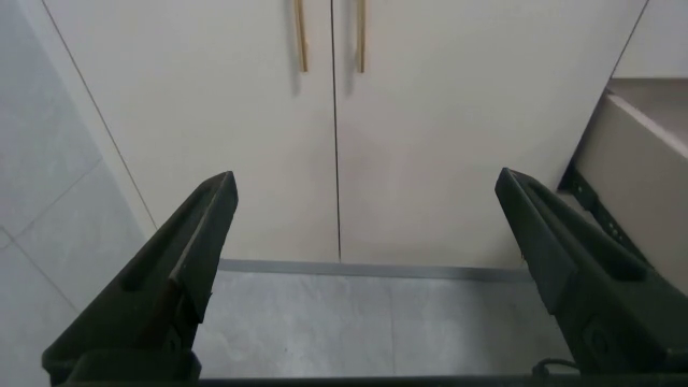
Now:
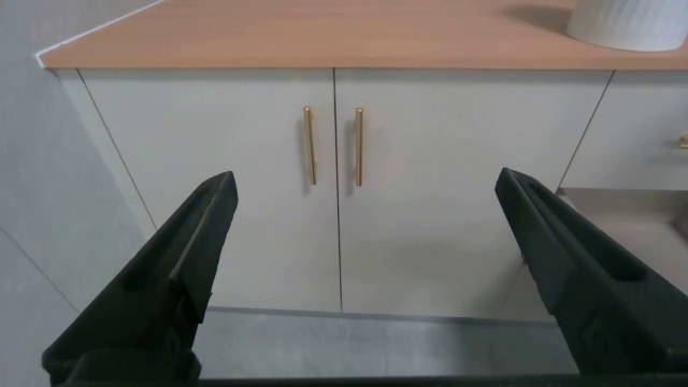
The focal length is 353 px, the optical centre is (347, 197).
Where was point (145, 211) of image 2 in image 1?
[103, 124]
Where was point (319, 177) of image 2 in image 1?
[311, 66]
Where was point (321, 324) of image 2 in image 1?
[317, 281]
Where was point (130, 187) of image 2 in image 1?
[82, 89]
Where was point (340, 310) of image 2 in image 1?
[338, 260]
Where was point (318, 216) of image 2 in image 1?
[311, 126]
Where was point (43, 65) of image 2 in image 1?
out of view
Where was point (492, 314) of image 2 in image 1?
[515, 264]
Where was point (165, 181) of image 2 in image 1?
[123, 78]
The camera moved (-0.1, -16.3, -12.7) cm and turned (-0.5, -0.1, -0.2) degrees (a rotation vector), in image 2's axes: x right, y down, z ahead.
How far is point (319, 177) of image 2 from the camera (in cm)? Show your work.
Same point in image 1: (311, 66)
Lens distortion: small
Without the rotation = (311, 66) rotated by (0.5, 0.1, 0.2) degrees = (312, 62)
Disparity in y = 62 - 177 = -115 px
Pixels from centre = 62 - 197 = -135 px
Depth = (focal length * move down - pixels from centre * move ahead) / disparity = (353 * (-16.3) - (-135) * (-12.7)) / (-115) = (-5753.9 - 1714.5) / (-115) = -7468.4 / (-115) = 64.9 cm
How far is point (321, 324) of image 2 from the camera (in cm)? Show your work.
Same point in image 1: (317, 281)
Lens distortion: small
Without the rotation = (317, 281) rotated by (0.5, 0.1, 0.2) degrees = (317, 278)
Disparity in y = 278 - 324 = -46 px
Pixels from centre = 278 - 197 = 81 px
Depth = (focal length * move down - pixels from centre * move ahead) / disparity = (353 * (-16.3) - 81 * (-12.7)) / (-46) = (-5753.9 - (-1028.7)) / (-46) = -4725.2 / (-46) = 102.7 cm
